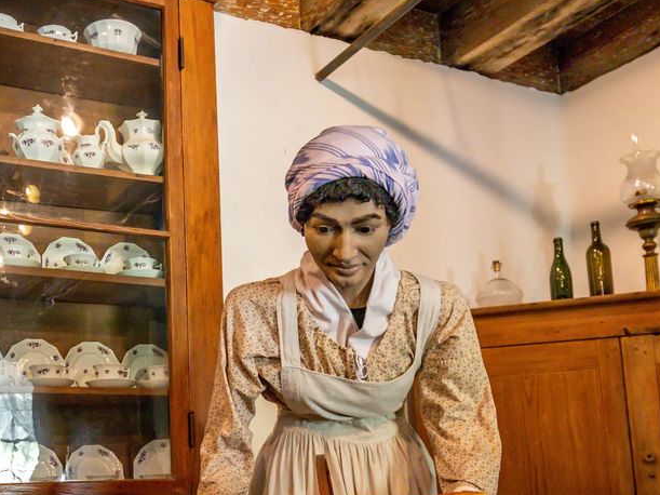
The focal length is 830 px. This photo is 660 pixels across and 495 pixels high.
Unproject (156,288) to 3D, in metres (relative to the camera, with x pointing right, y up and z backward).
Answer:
(-0.46, -0.11, -2.15)

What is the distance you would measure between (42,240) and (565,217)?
2.29m

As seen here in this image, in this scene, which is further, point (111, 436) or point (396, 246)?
point (396, 246)

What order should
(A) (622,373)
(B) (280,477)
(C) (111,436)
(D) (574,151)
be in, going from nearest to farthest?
(B) (280,477) → (C) (111,436) → (A) (622,373) → (D) (574,151)

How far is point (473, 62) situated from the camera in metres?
3.46

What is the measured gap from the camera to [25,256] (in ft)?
6.59

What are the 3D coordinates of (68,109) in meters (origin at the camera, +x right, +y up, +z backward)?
(-0.71, 0.37, -2.23)

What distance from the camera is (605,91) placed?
11.9 feet

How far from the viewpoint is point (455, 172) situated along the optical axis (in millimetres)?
3356

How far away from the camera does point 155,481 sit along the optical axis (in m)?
1.97

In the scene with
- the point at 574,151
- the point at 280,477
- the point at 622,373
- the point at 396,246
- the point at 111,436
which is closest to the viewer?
the point at 280,477

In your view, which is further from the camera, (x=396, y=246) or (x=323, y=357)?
(x=396, y=246)

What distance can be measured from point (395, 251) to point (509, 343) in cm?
59

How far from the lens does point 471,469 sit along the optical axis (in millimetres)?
1561

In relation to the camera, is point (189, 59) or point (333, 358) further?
point (189, 59)

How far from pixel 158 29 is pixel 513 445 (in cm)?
162

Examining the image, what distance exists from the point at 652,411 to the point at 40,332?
1757 millimetres

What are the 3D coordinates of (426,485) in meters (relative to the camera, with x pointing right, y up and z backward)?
(0.19, -0.49, -1.68)

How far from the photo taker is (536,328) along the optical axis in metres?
2.70

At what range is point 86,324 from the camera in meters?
2.11

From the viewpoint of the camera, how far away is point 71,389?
202cm

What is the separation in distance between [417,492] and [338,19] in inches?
75.0

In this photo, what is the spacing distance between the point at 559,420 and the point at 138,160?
4.84ft
